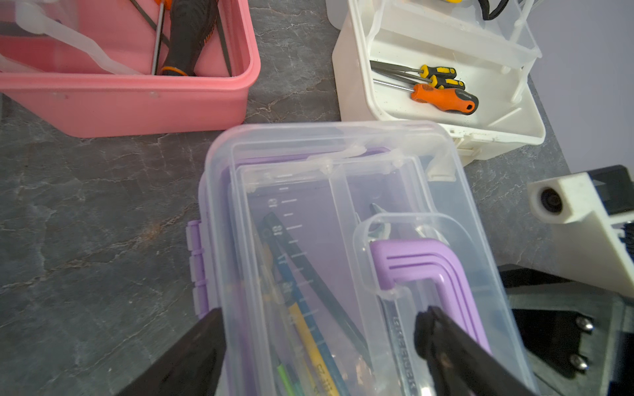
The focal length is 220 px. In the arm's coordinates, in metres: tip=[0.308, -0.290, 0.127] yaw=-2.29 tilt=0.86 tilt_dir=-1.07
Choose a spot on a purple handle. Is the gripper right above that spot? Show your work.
Purple handle: pixel (428, 253)
Where the gripper would land: (271, 296)
Gap right in the image ≈ 0.059 m
Gap up in the image ≈ 0.028 m
Image right, in the arm's axes = (cos(yaw), sin(yaw)) = (cos(-2.29), sin(-2.29)) = (-0.659, -0.752)
Image up, in the arm's axes = (-sin(yaw), cos(yaw)) = (0.752, -0.659)
Move = gap right × image right + gap up × image up = 0.059 × (-0.659, -0.752) + 0.028 × (0.752, -0.659) = (-0.018, -0.063) m
New position = tip + move = (0.308, -0.290) + (-0.018, -0.063) = (0.290, -0.353) m
Length of the move = √((-0.018)² + (-0.063)²) = 0.066 m
Lined up (within 0.02 m)? 0.066 ≥ 0.02, so no
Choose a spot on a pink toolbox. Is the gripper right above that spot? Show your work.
Pink toolbox: pixel (93, 103)
Where the gripper would land: (271, 296)
Gap right in the image ≈ -0.130 m
Gap up in the image ≈ 0.115 m
Image right, in the arm's axes = (cos(yaw), sin(yaw)) = (cos(-2.29), sin(-2.29)) = (-0.659, -0.752)
Image up, in the arm's axes = (-sin(yaw), cos(yaw)) = (0.752, -0.659)
Move = gap right × image right + gap up × image up = -0.130 × (-0.659, -0.752) + 0.115 × (0.752, -0.659) = (0.172, 0.022) m
New position = tip + move = (0.308, -0.290) + (0.172, 0.022) = (0.480, -0.268) m
Length of the move = √(0.172² + 0.022²) = 0.173 m
Lined up (within 0.02 m)? 0.173 ≥ 0.02, so no
